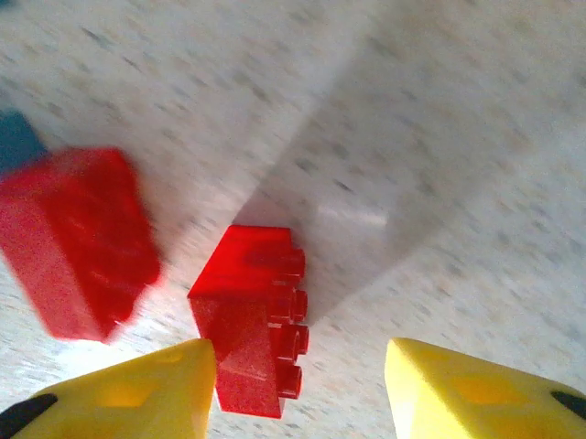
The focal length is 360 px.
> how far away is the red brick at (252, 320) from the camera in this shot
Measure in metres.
0.086 metres
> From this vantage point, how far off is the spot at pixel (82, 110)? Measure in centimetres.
9.8 centimetres
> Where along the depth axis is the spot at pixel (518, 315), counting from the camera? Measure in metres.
0.109 metres
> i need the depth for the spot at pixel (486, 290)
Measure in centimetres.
10.6 centimetres
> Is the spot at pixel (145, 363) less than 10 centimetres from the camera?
Yes
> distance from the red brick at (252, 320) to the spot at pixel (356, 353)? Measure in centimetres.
6.1 centimetres
